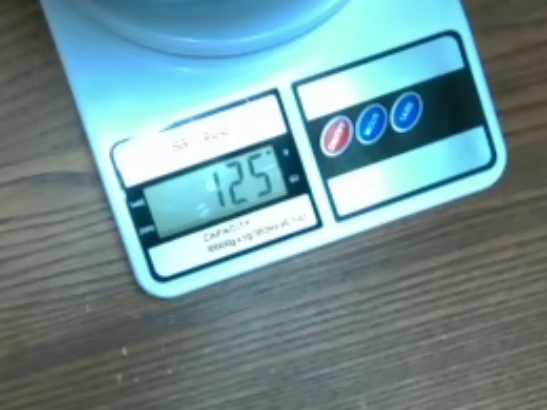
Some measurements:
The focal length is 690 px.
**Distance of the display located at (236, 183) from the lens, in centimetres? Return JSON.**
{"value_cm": 26.2}

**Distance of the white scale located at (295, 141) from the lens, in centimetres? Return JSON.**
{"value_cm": 26.1}

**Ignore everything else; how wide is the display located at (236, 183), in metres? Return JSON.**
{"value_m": 0.020}

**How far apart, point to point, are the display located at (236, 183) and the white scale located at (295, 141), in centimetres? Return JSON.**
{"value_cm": 2.8}

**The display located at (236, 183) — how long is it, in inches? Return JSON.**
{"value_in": 2.0}

